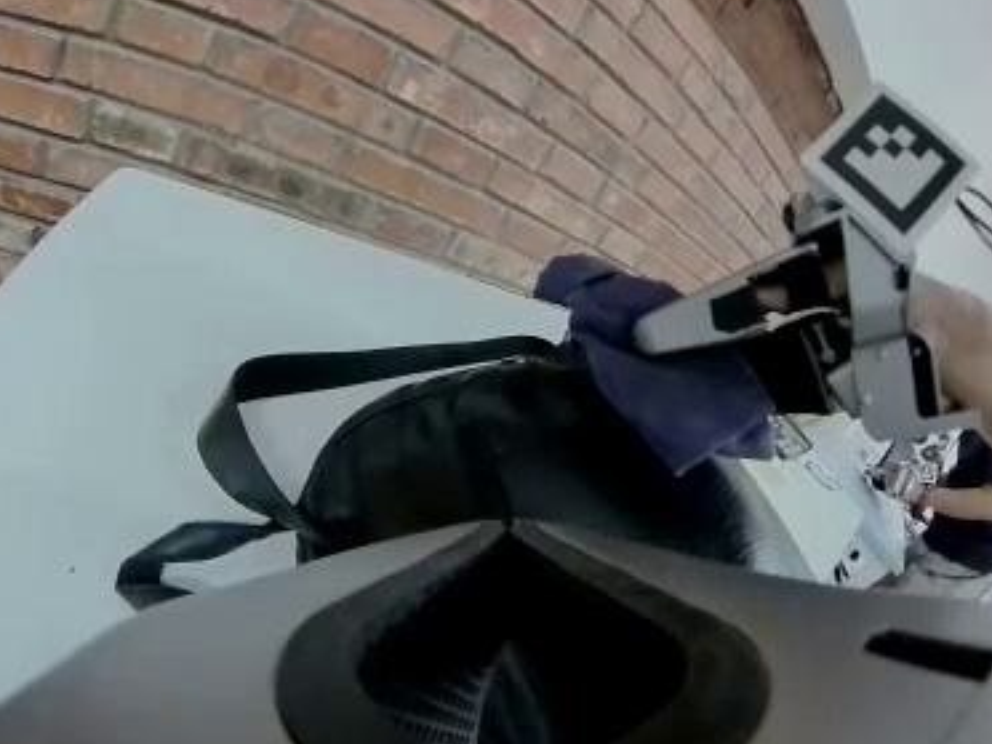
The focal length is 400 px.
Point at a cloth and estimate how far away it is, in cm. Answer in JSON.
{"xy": [694, 406], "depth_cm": 20.3}
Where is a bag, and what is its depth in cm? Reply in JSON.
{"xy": [510, 438], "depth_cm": 25.9}
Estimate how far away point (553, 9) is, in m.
0.418
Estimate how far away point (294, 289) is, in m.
0.366
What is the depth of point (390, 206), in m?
0.513
